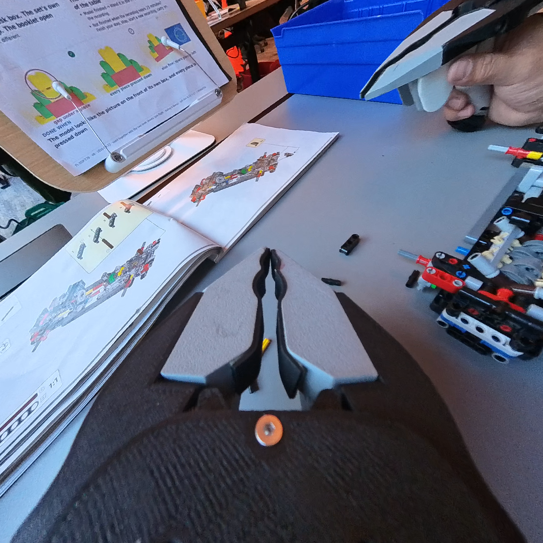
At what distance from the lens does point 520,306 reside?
133 mm

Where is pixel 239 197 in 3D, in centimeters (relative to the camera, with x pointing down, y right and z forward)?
(-9.6, -4.2, 29.7)

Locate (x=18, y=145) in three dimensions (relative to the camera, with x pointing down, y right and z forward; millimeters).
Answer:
(-135, -272, 245)

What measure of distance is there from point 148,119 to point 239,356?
37.1cm

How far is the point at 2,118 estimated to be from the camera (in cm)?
23.8

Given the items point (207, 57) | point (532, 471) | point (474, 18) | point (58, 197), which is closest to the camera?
point (532, 471)

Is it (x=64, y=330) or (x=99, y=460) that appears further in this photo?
(x=64, y=330)

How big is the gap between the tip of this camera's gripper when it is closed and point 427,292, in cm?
12.7

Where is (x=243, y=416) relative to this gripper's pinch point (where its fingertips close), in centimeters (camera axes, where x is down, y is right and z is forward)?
(4.8, -0.6, -10.0)

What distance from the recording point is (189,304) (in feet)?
0.292

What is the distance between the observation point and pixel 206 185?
13.13 inches

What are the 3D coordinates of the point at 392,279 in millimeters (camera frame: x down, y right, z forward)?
(7, 100, 189)

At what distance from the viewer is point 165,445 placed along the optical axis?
0.156 feet

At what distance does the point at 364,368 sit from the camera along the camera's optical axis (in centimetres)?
6.6

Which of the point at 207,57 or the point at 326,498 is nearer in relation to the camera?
the point at 326,498

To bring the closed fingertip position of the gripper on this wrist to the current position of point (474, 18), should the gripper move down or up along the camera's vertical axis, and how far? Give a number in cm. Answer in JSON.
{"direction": "up", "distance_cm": 19.8}

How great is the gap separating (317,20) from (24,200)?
10.511 feet

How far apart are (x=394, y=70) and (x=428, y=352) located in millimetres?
254

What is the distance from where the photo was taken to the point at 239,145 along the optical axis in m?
0.392

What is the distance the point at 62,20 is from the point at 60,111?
0.342ft

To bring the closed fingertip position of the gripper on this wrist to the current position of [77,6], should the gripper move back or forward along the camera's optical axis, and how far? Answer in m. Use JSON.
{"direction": "forward", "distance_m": 0.117}

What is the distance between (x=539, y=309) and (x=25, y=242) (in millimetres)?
598

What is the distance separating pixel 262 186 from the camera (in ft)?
0.986

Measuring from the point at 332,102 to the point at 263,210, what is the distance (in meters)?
0.308

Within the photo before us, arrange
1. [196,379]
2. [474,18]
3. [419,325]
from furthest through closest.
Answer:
1. [474,18]
2. [419,325]
3. [196,379]

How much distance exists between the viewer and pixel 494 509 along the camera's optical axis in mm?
42
